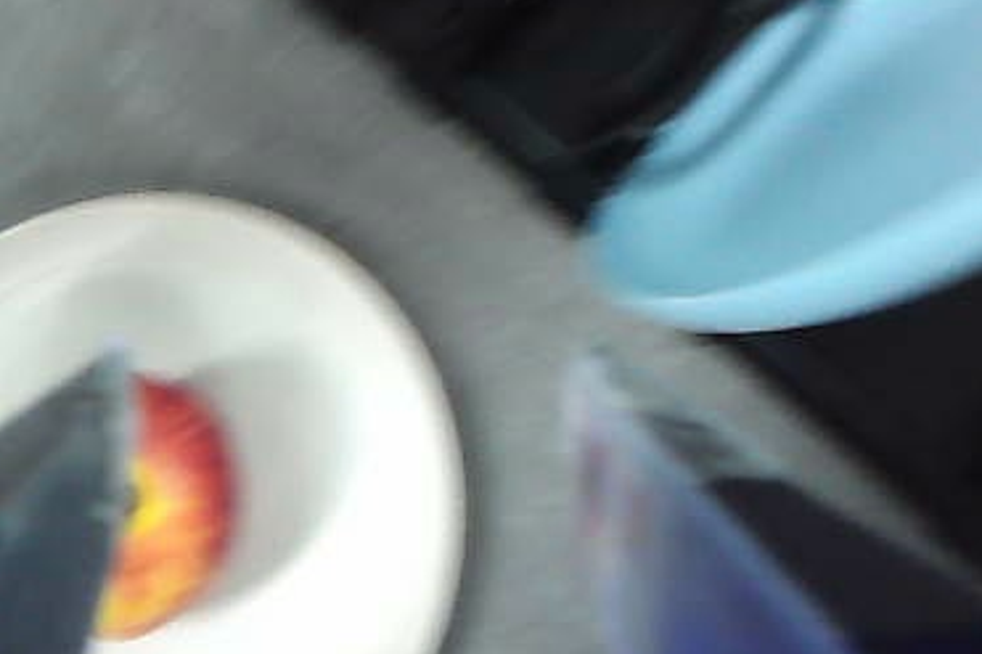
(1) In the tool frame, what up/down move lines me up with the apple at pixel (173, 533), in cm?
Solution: Go 14.5 centimeters down.
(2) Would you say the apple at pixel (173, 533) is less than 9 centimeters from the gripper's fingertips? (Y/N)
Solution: N
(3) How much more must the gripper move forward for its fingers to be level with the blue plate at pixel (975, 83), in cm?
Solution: Close to 14.5 centimeters.
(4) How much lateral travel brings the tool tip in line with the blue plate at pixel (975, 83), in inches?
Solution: Looks like 5.6 inches to the right.
